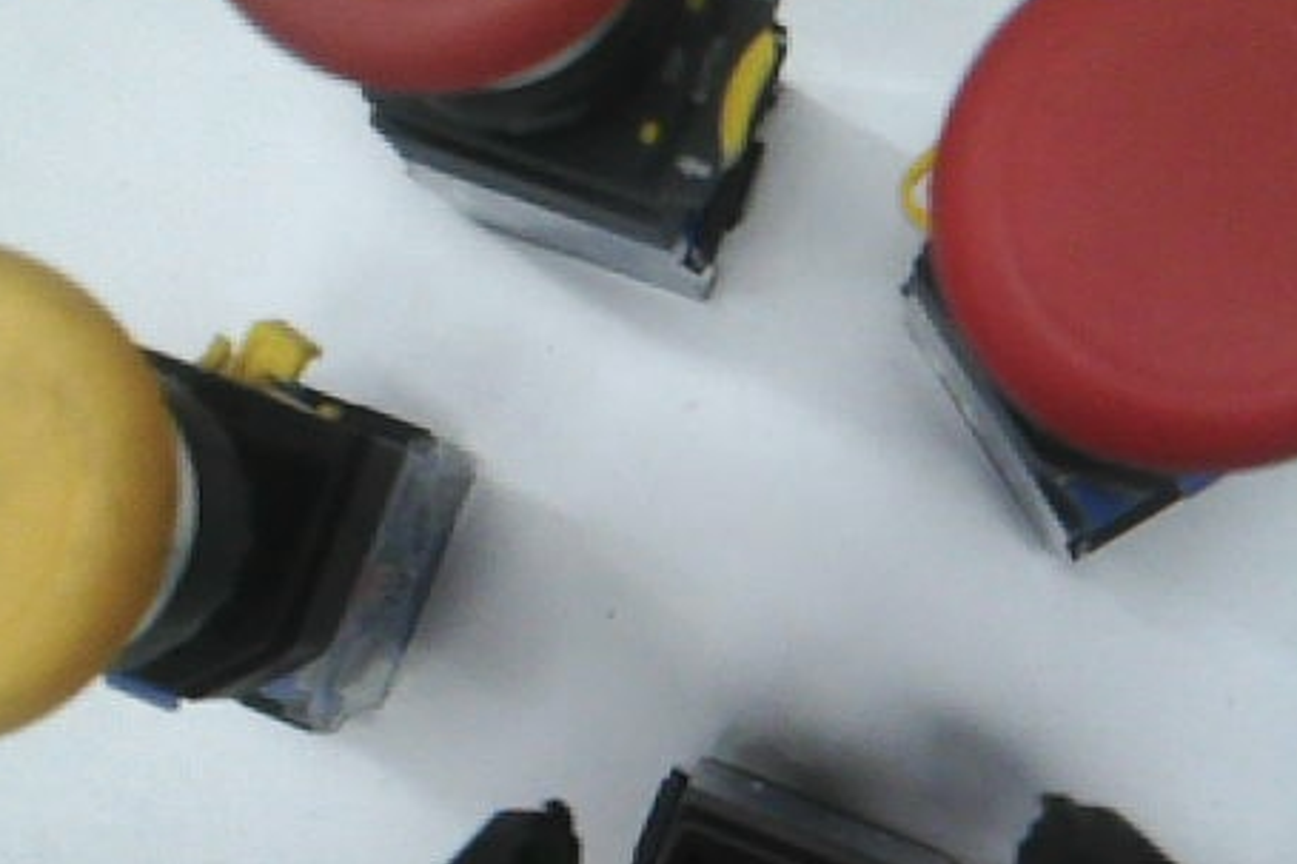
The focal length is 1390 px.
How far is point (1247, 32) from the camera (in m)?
0.095
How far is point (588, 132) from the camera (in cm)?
13.6
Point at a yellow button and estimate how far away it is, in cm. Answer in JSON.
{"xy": [32, 471], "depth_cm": 10.0}
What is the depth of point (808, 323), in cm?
17.2
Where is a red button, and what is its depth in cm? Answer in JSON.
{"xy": [1215, 186], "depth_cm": 9.5}
